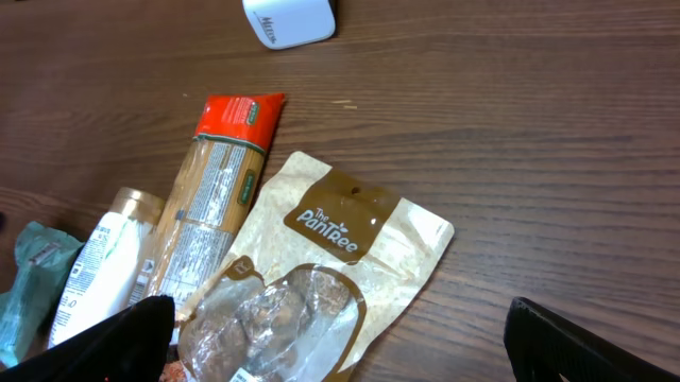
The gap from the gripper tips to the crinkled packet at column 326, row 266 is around 151 millimeters.
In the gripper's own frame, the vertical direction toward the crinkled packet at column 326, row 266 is down.
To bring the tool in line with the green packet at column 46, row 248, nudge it left.
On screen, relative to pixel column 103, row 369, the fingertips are higher.
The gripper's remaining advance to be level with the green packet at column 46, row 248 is 216 millimeters.
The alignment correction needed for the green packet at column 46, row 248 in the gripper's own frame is 297 millimeters left and 128 millimeters down.
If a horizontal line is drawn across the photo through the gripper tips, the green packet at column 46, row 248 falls above it.
